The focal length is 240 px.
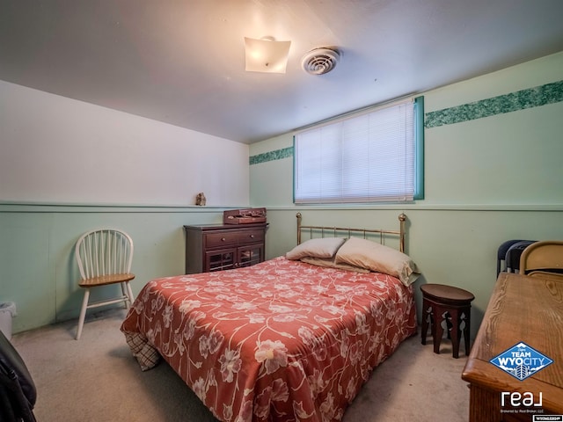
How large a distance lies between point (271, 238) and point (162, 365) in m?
2.15

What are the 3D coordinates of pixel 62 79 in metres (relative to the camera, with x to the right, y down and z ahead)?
(-1.87, -1.12, 2.00)

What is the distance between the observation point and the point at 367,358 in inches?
56.8

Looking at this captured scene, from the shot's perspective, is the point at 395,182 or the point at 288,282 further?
the point at 395,182

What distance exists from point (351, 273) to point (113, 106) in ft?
9.84

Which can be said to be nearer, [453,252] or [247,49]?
[247,49]

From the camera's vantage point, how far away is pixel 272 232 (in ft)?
11.8

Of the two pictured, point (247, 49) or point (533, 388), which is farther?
point (247, 49)

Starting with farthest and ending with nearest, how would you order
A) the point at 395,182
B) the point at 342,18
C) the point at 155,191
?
the point at 155,191 > the point at 395,182 > the point at 342,18

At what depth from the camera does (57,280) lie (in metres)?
2.31

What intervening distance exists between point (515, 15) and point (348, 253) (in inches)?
73.8

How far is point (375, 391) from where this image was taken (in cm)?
143

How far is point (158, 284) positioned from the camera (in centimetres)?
166

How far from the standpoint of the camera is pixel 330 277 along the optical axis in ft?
6.66

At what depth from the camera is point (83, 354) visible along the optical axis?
1.80m

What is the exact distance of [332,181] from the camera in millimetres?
2922

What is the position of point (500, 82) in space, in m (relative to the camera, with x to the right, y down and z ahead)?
(1.73, -1.02, 1.86)

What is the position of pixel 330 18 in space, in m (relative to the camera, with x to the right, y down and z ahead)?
(0.28, -1.11, 1.35)

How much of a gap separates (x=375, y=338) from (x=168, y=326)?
1.27 m

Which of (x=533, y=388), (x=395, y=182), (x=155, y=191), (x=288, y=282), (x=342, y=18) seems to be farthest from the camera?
(x=155, y=191)

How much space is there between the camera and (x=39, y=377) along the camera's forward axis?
154 cm

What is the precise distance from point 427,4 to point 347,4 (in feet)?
1.42

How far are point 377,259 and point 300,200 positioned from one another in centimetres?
144
